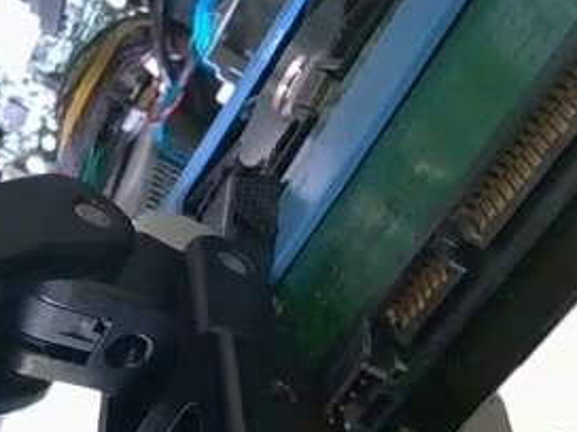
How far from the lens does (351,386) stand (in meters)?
0.106

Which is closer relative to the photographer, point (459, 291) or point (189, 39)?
point (459, 291)

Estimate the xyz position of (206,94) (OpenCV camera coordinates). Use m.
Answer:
(-0.033, -0.049, 0.343)

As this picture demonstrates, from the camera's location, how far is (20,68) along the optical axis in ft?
1.335

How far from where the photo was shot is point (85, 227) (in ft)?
0.335

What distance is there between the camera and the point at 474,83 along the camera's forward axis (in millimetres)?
106

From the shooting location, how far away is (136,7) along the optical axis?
0.336 m

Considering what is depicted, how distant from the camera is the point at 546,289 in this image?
98 millimetres

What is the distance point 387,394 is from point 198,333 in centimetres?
2.6

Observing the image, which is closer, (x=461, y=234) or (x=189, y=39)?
(x=461, y=234)

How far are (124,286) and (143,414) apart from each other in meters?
0.017

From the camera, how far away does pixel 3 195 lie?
3.91 inches

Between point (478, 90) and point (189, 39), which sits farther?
point (189, 39)

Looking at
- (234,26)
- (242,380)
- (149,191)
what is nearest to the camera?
(242,380)

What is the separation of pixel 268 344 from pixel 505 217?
0.031 metres

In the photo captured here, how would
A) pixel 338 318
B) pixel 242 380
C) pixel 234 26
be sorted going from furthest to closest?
pixel 234 26
pixel 338 318
pixel 242 380

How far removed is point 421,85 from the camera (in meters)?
0.117

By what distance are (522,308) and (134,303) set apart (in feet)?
0.153

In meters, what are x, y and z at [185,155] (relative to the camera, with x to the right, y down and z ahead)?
(-0.043, -0.025, 0.353)

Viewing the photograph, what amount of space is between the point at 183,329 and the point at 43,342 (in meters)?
0.017

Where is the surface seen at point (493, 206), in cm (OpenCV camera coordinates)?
(2.4, -0.1, 9.8)

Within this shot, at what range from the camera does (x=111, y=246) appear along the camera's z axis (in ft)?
0.337
